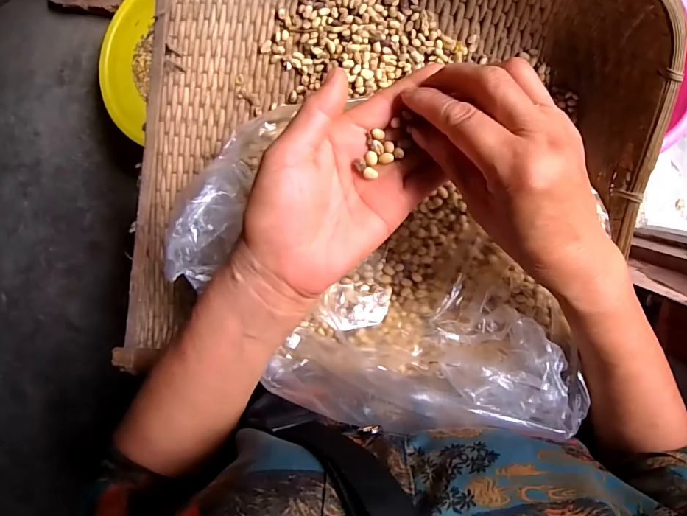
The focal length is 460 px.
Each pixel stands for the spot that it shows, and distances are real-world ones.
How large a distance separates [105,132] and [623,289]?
3.107 feet

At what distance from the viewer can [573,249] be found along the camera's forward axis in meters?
0.220

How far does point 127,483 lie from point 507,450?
0.244m

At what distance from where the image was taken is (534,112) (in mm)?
200

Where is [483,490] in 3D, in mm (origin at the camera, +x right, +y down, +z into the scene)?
(65, 114, 193)

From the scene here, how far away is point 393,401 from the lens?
11.41 inches

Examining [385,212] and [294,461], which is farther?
[385,212]

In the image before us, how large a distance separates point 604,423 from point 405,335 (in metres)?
0.165

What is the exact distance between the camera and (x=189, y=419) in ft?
0.880

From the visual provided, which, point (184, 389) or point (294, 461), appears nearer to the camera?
point (294, 461)

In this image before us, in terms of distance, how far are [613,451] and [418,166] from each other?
0.845ft

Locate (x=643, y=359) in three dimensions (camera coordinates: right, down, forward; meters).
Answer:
(0.194, 0.068, 0.244)

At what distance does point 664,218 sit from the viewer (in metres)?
0.867

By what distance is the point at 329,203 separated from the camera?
9.91 inches

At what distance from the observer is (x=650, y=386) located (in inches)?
9.62

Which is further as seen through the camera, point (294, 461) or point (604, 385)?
point (604, 385)

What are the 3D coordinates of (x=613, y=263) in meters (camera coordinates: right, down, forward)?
(0.155, 0.004, 0.230)

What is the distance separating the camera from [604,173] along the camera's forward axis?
1.027 ft

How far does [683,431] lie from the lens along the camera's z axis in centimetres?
25.3

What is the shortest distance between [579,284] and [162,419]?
0.271 metres

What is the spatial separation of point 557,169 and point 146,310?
0.348 metres
